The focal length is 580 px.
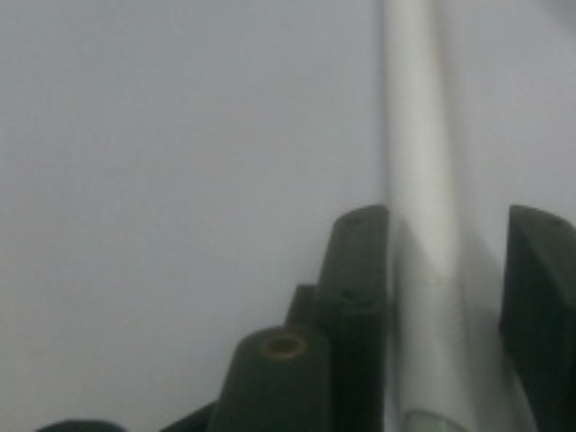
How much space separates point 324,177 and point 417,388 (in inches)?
2.31

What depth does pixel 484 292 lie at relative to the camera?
0.090 m

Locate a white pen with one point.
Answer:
(425, 228)

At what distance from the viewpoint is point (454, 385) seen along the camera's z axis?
78 mm

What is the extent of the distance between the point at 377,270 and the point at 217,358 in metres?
0.047

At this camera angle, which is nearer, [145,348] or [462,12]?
[145,348]

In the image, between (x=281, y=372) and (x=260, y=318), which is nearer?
(x=281, y=372)

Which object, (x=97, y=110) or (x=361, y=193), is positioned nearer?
(x=361, y=193)

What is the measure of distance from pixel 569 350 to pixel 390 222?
3.9 centimetres

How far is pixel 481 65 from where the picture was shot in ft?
0.446

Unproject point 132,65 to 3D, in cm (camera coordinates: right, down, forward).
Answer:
(-3.7, -3.7, 15.2)

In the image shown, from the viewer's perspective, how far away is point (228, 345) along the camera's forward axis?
0.366 ft

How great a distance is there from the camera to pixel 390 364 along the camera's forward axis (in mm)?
85

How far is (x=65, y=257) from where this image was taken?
0.416 feet

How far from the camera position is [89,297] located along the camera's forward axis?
0.398ft

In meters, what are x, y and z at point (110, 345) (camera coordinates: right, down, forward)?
(-0.032, 0.024, 0.116)

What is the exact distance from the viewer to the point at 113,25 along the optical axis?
161 mm

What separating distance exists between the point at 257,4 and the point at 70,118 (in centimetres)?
5.5
